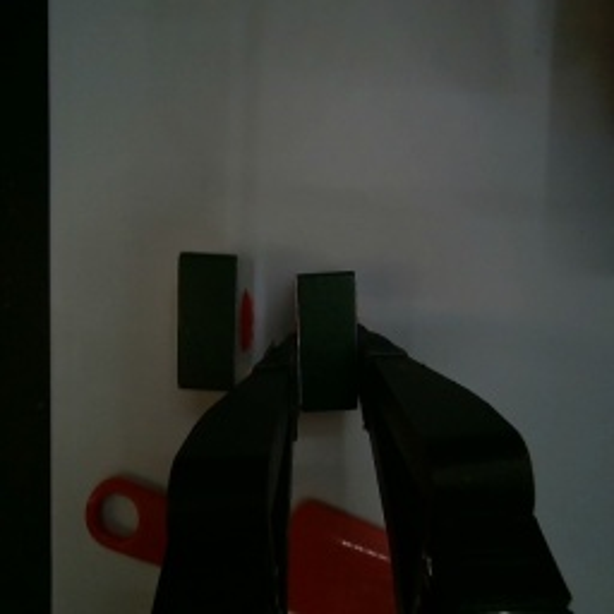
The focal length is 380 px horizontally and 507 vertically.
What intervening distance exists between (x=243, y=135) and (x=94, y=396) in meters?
0.110

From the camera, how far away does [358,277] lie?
16.4 cm

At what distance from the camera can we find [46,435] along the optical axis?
168 millimetres

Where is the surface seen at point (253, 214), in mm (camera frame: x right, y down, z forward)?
(-25, -30, 164)

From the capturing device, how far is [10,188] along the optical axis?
0.164 meters

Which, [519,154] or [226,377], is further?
[519,154]

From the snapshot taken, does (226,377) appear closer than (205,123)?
Yes

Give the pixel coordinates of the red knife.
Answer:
[336,543]

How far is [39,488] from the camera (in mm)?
169

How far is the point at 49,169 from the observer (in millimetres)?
164

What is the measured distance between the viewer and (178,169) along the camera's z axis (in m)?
0.163

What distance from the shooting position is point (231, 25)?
16.1 cm

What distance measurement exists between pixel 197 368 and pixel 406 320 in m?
0.089

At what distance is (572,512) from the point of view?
0.166 metres

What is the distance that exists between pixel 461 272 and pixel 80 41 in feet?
0.599

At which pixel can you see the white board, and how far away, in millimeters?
(363, 145), 162 millimeters

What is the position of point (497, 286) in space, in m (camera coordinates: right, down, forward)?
(0.082, -0.007, 0.163)

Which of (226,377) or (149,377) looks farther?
(149,377)

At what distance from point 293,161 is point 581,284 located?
132mm
